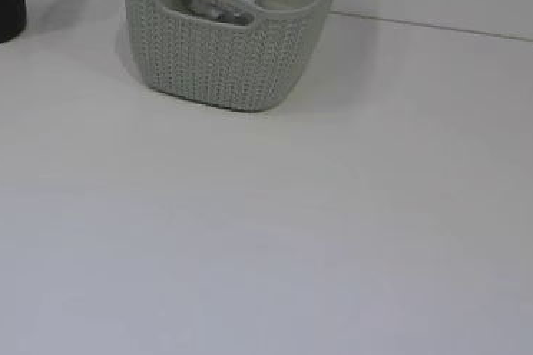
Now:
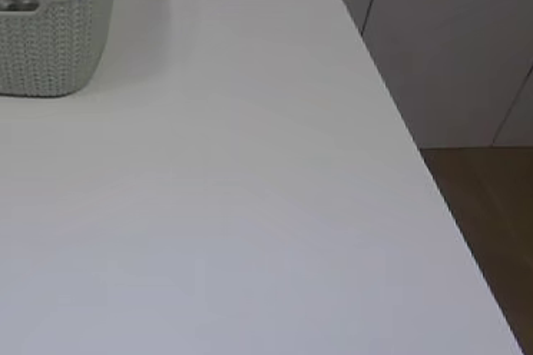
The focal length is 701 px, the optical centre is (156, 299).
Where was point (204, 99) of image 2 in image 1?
[398, 138]
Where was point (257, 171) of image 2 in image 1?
[442, 222]
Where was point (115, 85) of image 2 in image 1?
[308, 109]
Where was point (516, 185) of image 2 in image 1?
out of view
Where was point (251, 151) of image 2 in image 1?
[439, 200]
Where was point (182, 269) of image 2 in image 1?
[342, 309]
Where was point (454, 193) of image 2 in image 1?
out of view
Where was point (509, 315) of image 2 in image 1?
out of view
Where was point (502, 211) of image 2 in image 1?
out of view
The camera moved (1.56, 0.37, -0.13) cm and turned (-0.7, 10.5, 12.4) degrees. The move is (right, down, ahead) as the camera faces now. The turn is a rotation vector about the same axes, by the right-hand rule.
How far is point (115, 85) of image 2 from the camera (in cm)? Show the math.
Same point in image 1: (308, 109)
Lens distortion: small
Corrected for the turn = (308, 109) rotated by (0.7, -10.5, -12.4) degrees = (134, 89)
Disparity in x = 134 - 115 = 19 px
Pixels from centre = 134 - 156 = -22 px
Depth = (focal length * move right - pixels from centre * move ahead) / disparity = (701 * 1.56 - (-22) * (-0.13)) / 19 = (1093.56 - 2.86) / 19 = 1090.7 / 19 = 57.4 cm
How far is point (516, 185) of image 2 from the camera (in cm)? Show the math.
Same point in image 1: out of view, so can't triangulate
Depth: about 156.5 cm
